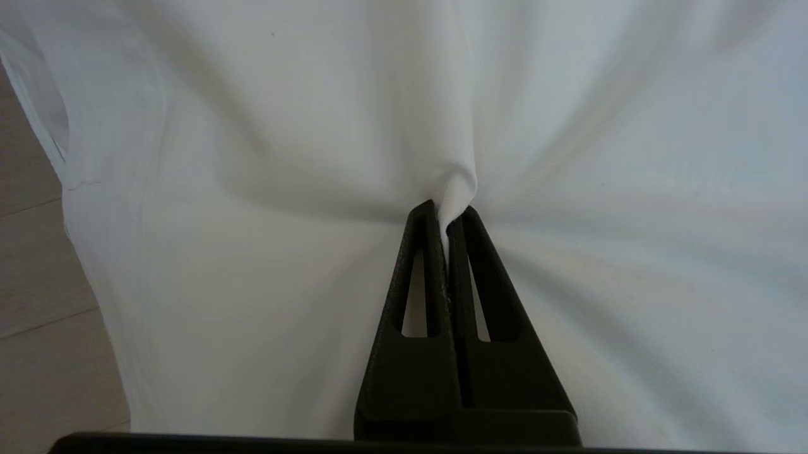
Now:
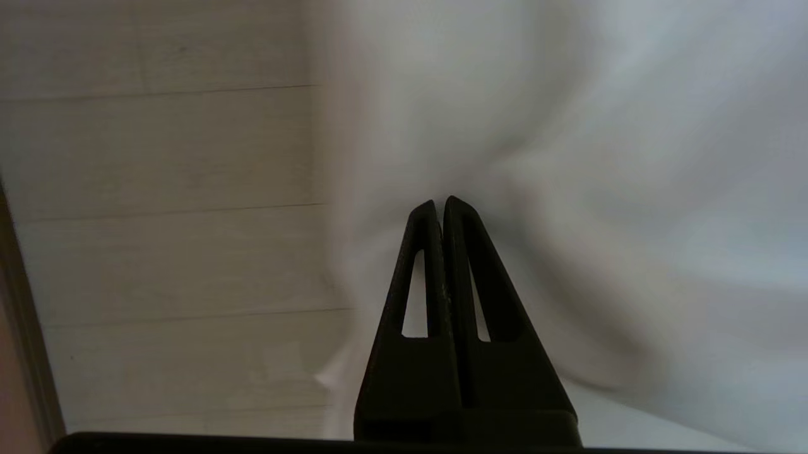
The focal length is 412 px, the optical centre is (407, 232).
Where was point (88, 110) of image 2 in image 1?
[41, 337]
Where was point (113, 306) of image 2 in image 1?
out of view
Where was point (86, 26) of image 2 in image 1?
[32, 261]
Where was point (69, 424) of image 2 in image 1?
out of view
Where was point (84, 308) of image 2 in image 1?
out of view
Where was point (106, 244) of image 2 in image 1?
out of view
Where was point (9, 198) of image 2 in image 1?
out of view
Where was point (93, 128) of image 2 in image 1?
[47, 353]
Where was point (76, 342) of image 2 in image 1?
out of view
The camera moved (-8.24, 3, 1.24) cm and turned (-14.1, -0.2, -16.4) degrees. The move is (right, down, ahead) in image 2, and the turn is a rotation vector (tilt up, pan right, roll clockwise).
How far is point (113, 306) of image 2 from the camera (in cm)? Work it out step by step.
In image 1: out of view, so can't triangulate
Estimated depth: about 73.1 cm
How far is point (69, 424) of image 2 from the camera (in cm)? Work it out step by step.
In image 1: out of view, so can't triangulate
Estimated depth: about 77.4 cm
